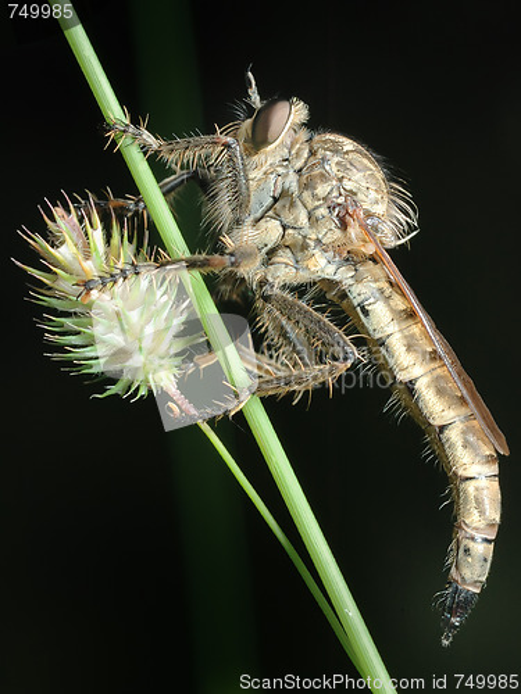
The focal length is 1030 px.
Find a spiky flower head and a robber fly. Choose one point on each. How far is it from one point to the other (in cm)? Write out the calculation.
Spiky flower head: pixel (113, 307), depth: about 3.4 cm
Robber fly: pixel (346, 260), depth: about 4.4 cm
Offset in the image plane: about 0.9 cm
Depth offset = 4.4 - 3.4 = 1.0 cm
Distance = sqrt(offset in the image plane^2 + depth offset^2) = sqrt(0.9^2 + 1.0^2) = 1.3 cm
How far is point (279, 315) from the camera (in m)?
0.042
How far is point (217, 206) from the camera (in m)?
0.045
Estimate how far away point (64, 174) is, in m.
0.053
